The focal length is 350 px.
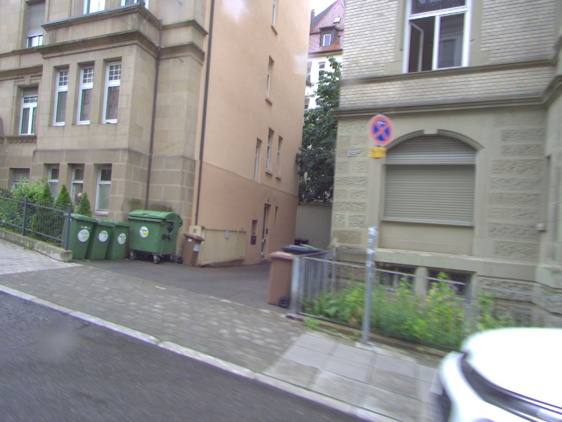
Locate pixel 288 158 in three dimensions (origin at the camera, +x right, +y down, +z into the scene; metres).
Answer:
(0.41, -2.89, 20.07)

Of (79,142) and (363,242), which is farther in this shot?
(79,142)

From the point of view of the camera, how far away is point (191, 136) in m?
11.0

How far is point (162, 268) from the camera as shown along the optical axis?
878 cm

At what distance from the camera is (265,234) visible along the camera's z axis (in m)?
17.7

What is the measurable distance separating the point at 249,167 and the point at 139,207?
578 cm

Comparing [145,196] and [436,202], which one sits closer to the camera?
[145,196]

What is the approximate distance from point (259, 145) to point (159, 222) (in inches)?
315

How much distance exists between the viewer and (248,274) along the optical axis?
1135cm

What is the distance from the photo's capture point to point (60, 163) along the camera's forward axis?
1086 cm

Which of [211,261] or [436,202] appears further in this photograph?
[436,202]

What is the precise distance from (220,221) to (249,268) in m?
2.57

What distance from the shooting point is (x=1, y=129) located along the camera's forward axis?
13.4 m

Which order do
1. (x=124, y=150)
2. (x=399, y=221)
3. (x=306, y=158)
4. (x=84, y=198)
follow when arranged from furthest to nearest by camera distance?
(x=306, y=158)
(x=124, y=150)
(x=84, y=198)
(x=399, y=221)

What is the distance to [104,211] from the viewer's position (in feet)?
33.9

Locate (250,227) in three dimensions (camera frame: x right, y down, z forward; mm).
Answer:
(-1370, 718, 15417)

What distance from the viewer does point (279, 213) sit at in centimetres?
1883

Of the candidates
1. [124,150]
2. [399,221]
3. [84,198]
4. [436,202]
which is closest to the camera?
[399,221]

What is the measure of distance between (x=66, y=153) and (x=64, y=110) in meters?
2.12

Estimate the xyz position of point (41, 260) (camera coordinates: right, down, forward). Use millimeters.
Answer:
(-5279, 1053, 7303)

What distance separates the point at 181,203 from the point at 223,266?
3612 mm

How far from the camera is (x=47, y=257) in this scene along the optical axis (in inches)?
301

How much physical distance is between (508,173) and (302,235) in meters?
22.0
